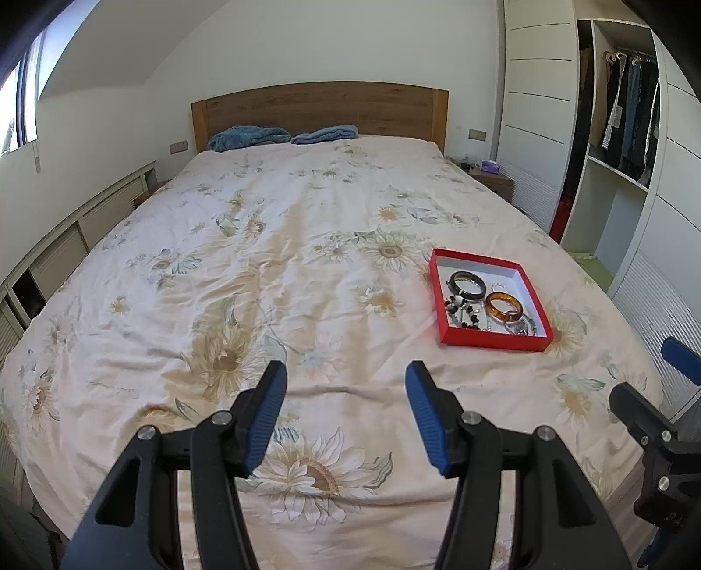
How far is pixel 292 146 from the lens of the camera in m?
1.332

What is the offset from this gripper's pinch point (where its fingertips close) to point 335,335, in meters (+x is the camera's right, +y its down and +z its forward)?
(-0.017, 0.024, 0.265)

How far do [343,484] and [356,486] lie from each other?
0.013m

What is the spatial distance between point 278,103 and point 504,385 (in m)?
1.966

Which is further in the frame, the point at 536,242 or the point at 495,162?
the point at 495,162

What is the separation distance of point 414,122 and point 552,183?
41.52 inches

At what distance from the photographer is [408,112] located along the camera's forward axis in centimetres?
156.8

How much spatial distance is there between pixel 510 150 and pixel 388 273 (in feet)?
6.275

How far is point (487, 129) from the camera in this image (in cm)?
168.3

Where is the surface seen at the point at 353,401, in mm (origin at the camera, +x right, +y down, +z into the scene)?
(8, 128, 308)

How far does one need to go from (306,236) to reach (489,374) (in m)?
0.476

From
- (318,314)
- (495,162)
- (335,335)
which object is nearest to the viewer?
(335,335)

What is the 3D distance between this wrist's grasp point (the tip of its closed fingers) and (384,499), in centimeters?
18.2

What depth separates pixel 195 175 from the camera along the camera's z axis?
1185 mm

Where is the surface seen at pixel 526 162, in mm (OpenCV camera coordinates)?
(1270, -937, 1427)

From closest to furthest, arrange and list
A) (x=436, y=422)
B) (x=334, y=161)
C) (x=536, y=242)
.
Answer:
(x=436, y=422) → (x=536, y=242) → (x=334, y=161)

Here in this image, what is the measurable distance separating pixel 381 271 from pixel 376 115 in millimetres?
1622

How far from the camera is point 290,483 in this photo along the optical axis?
21.9 cm

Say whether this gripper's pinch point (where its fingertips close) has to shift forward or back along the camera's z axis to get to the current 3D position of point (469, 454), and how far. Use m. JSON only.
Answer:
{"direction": "back", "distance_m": 0.070}

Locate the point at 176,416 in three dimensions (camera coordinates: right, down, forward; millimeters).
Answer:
(-209, 149, 257)

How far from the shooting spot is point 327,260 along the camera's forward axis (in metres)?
0.543

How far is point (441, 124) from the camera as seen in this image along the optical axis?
5.317 feet

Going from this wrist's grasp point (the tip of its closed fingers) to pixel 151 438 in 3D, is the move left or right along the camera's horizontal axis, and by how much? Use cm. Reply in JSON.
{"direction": "left", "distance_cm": 6.0}

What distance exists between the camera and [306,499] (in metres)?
0.206

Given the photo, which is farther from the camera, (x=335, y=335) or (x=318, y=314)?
(x=318, y=314)

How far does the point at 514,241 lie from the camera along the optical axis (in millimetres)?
600

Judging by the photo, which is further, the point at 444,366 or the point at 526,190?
the point at 526,190
